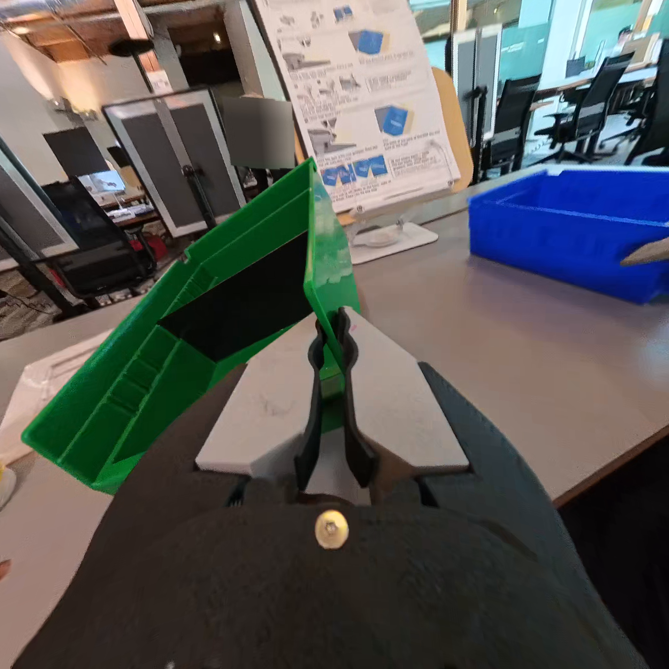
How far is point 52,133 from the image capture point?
2040 millimetres

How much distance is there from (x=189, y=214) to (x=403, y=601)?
0.969m

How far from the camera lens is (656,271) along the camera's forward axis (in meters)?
0.324

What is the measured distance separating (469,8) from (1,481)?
7992mm

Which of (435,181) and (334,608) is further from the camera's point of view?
(435,181)

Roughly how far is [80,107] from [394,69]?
722.1cm

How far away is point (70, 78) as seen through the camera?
4746 millimetres

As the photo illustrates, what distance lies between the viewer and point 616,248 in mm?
345

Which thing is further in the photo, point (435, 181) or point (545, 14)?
point (545, 14)

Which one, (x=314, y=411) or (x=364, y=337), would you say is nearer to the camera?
(x=314, y=411)

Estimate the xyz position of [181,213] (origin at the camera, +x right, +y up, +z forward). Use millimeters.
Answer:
(-441, 350, 809)

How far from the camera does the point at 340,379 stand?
147mm

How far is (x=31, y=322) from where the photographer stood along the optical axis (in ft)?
8.997

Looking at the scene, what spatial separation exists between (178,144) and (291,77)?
0.407 m

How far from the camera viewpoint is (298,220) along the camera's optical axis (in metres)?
0.354

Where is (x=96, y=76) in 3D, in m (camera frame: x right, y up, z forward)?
(-4.128, 4.478, 4.865)

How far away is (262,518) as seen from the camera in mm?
51
